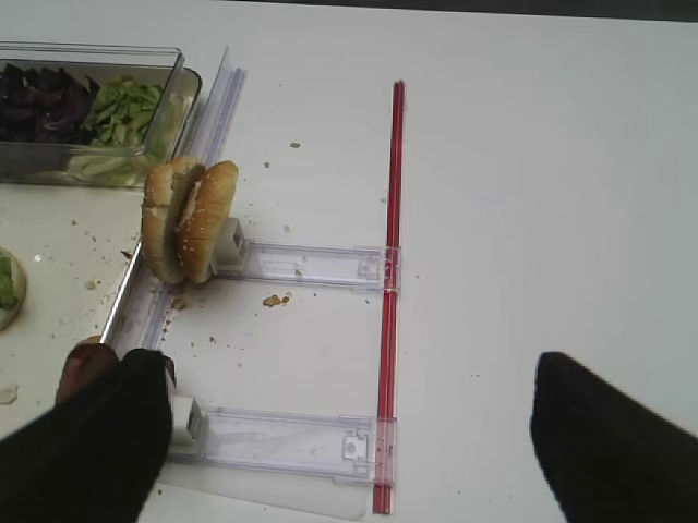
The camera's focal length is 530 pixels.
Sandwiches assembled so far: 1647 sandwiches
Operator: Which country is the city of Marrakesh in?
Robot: Marrakesh is in Morocco.
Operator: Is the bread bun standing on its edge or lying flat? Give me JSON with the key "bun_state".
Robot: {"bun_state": "standing on its edge"}
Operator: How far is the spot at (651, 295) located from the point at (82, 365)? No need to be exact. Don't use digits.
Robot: thirty-nine centimetres
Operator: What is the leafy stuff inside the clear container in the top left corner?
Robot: Green and dark purple salad leaves
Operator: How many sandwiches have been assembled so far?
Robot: So far, 1647 sandwiches have been assembled.
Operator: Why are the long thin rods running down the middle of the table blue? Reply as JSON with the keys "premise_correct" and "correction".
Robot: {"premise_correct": false, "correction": "The long thin rods are red, not blue."}
